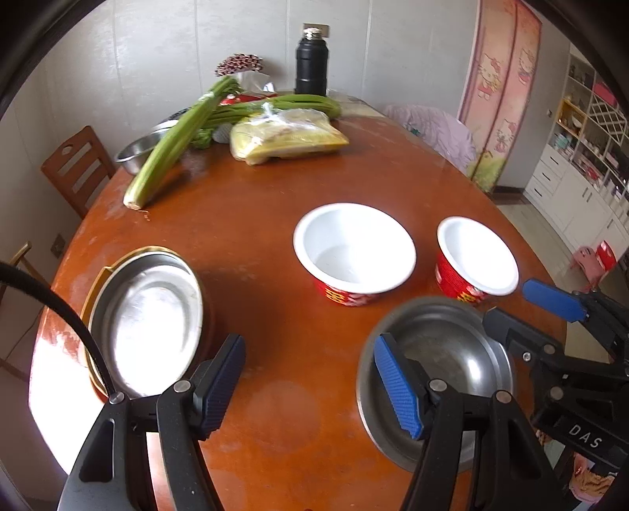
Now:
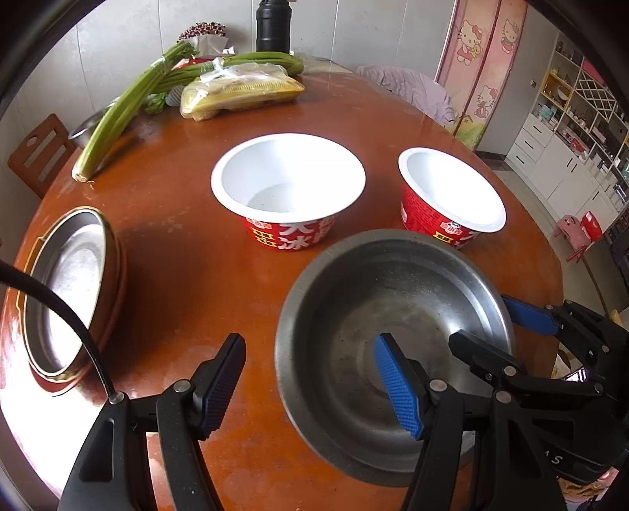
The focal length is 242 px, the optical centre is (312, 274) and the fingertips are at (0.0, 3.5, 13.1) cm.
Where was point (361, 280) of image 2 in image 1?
[409, 333]
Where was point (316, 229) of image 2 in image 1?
[376, 293]
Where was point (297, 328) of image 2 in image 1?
[372, 370]
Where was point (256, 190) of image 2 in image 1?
[321, 250]
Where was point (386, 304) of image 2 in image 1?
[423, 350]
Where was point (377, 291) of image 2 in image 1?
[418, 340]
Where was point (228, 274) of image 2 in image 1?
[303, 323]
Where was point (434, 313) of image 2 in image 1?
[458, 356]
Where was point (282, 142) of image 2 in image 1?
[346, 213]
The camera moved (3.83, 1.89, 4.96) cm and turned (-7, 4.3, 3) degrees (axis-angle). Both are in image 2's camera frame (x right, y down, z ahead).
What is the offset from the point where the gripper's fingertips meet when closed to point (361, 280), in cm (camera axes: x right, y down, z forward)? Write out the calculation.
Match in image 1: (409, 333)
Lens distortion: too large to triangulate
Estimated depth ≈ 14.8 cm
Right of the camera = (x - centre x) · depth / focal length = (361 - 312) · 14.8 / 242 = 3.0 cm
Down from the camera = (y - centre y) · depth / focal length = (280 - 274) · 14.8 / 242 = 0.4 cm
Offset = (right, down, depth) - fingertips = (3.0, 0.4, 14.8) - (0.0, 3.5, 13.1) = (3.0, -3.1, 1.7) cm
Between the fingers? no
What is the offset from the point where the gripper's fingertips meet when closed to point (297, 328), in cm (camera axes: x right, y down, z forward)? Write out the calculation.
Match in image 1: (372, 370)
Lens distortion: too large to triangulate
Estimated depth ≈ 11.2 cm
Right of the camera = (x - centre x) · depth / focal length = (297 - 312) · 11.2 / 242 = -0.7 cm
Down from the camera = (y - centre y) · depth / focal length = (328 - 274) · 11.2 / 242 = 2.5 cm
Offset = (right, down, depth) - fingertips = (-0.7, 2.5, 11.2) - (0.0, 3.5, 13.1) = (-0.7, -1.0, -1.9) cm
Between the fingers? maybe
